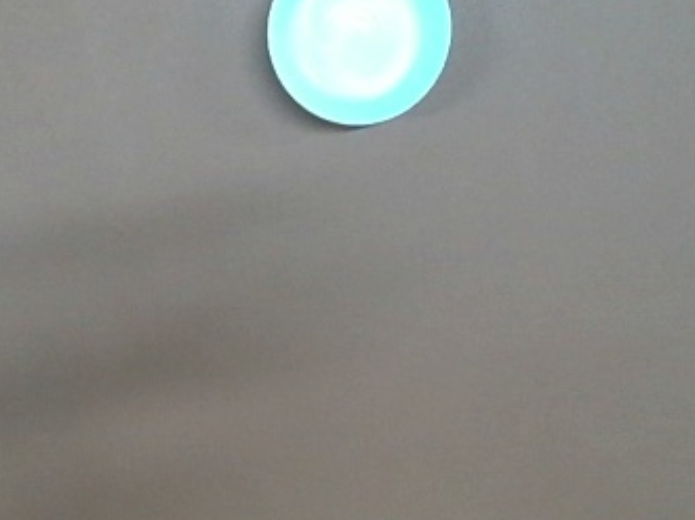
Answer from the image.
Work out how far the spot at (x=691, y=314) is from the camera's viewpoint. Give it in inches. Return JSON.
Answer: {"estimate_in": 25.4}
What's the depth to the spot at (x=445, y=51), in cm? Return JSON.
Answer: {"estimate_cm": 55.6}
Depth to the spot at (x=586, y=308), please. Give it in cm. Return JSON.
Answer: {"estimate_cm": 63.8}
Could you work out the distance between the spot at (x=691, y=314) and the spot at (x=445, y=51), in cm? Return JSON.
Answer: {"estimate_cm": 28.1}
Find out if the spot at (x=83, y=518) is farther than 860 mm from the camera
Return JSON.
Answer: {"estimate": false}
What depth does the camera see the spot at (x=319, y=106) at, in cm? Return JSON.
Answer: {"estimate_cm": 56.4}
